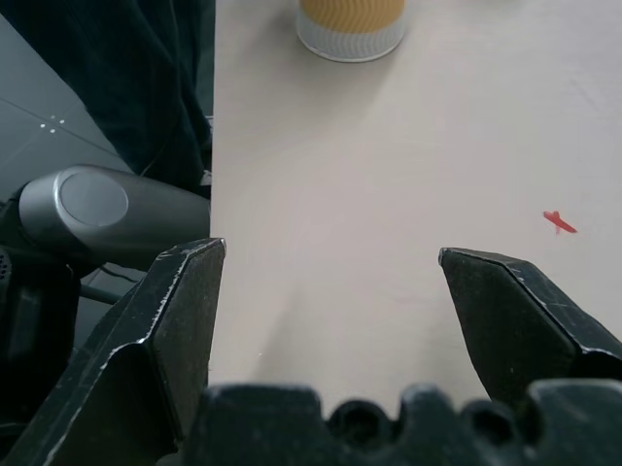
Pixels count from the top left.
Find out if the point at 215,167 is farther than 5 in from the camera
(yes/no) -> yes
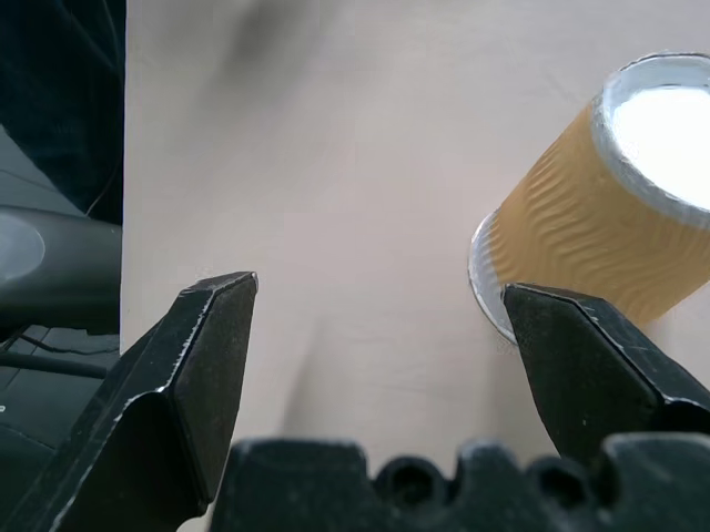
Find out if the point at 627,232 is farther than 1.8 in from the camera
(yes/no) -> yes
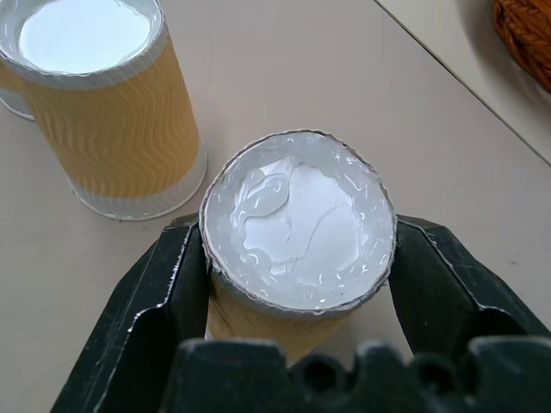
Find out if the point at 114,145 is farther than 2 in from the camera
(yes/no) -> yes
